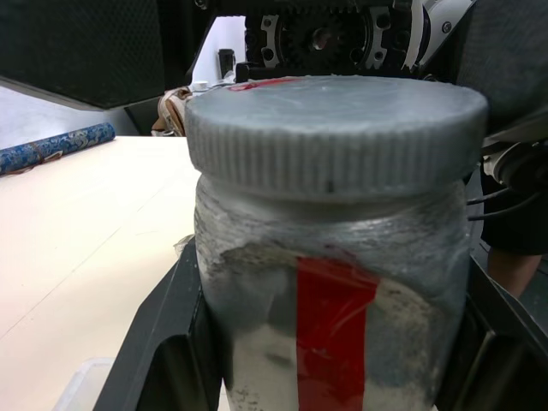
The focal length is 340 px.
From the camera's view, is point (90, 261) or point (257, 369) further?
point (90, 261)

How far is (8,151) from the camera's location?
65.2 centimetres

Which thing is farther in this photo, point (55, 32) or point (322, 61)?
point (322, 61)

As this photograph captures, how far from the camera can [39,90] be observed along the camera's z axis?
0.221ft

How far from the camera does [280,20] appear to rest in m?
0.118

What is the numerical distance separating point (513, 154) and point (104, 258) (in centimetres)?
41.3

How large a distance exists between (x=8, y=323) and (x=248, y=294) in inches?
13.34

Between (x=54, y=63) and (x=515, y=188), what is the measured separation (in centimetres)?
34.2

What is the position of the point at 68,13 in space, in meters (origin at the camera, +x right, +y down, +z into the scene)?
(-0.042, -0.040, 0.069)

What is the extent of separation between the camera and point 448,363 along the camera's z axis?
6.5 cm

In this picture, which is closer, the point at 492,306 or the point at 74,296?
the point at 492,306

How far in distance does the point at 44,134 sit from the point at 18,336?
734 millimetres

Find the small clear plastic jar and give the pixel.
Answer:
[330,283]

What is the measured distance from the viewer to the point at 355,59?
0.120 m

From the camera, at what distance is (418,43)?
0.117 meters

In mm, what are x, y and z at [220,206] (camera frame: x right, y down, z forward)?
(-9, 0, 58)

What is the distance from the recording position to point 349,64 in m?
0.122

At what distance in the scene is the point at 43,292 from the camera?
326 millimetres
